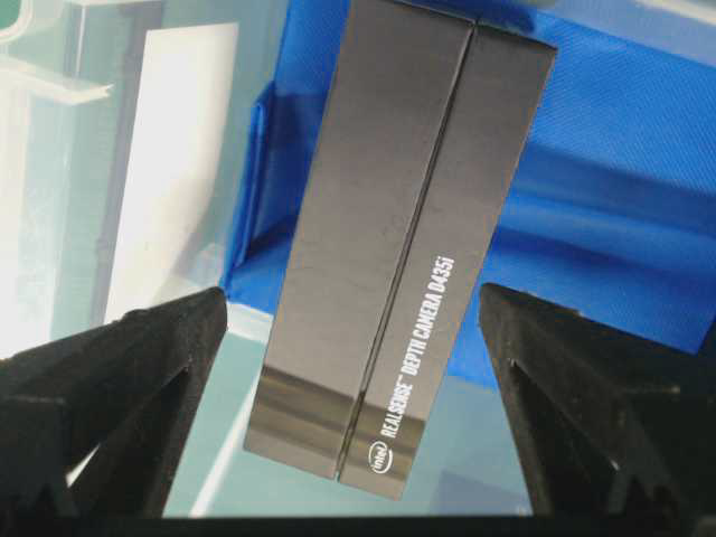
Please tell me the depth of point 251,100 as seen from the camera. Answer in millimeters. Depth: 253 millimeters.
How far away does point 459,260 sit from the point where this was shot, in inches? Around 7.7 inches.
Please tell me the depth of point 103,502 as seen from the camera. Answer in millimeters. Looks like 117 millimeters.
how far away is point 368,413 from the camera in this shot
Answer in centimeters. About 21.6 centimeters.
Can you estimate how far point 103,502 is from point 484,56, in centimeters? It comes to 12.9 centimeters.
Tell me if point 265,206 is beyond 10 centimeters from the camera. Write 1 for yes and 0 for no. 1
